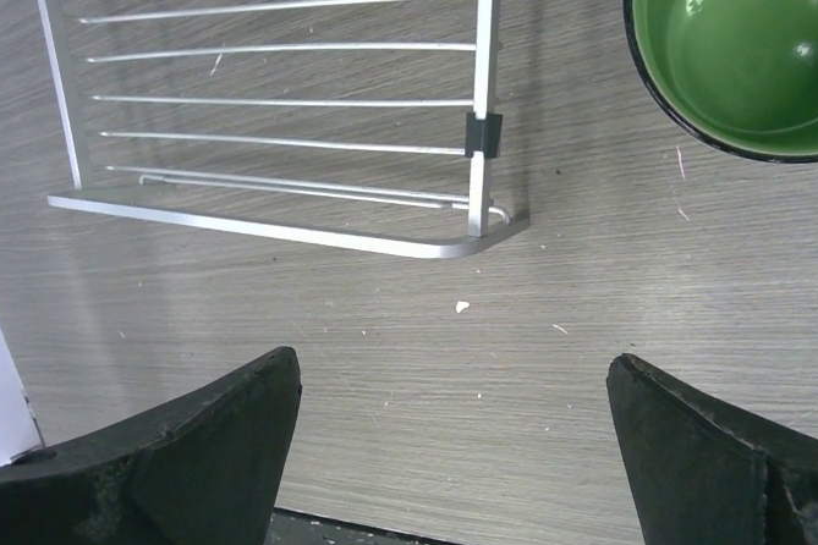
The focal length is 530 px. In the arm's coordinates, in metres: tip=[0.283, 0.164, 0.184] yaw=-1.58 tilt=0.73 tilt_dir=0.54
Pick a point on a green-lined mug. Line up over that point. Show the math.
Green-lined mug: pixel (795, 80)
Going straight down, the gripper lands at: (585, 257)
Offset right in the picture ≈ 0.091 m
Offset up in the picture ≈ 0.089 m
Picture right, in the arm's axes = (cos(yaw), sin(yaw)) = (cos(-1.58), sin(-1.58)) = (-0.009, -1.000)
Picture up, in the arm's axes = (-sin(yaw), cos(yaw)) = (1.000, -0.009)
Move = offset right × picture right + offset up × picture up = 0.091 × (-0.009, -1.000) + 0.089 × (1.000, -0.009) = (0.088, -0.092) m
Goal = tip + move = (0.283, 0.164) + (0.088, -0.092) = (0.371, 0.072) m
Distance to move = √(0.088² + (-0.092)²) = 0.127 m
Lined up to begin with (within 0.02 m)? 0.127 ≥ 0.02, so no
